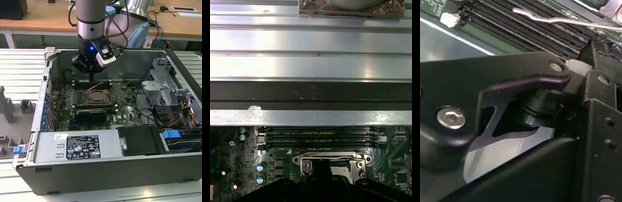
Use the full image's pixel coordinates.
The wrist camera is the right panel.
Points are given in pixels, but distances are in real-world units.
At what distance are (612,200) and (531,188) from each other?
0.69 inches

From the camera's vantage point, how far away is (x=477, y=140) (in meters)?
0.094

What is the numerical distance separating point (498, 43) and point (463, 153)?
0.156 metres

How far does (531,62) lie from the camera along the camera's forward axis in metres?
0.106

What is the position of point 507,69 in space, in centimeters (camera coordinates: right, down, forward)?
(-0.4, -1.0, 9.8)

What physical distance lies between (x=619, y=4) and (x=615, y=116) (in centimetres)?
11.1

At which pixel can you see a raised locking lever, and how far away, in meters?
[565,19], 0.198 meters

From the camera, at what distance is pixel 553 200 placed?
69 millimetres

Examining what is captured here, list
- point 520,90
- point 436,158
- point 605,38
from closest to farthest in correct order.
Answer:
point 436,158 → point 520,90 → point 605,38

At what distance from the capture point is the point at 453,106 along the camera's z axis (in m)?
0.078

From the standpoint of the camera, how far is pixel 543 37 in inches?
8.25

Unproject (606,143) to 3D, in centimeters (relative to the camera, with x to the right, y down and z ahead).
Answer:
(2.3, 1.1, 8.2)

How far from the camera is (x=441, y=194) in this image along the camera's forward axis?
7.0 cm

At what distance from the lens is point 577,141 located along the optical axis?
0.087 metres

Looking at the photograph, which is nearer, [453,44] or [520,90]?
[520,90]

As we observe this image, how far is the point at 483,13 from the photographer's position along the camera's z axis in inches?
8.18

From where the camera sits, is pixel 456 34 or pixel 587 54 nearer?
pixel 587 54

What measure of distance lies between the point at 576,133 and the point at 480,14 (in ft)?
0.462
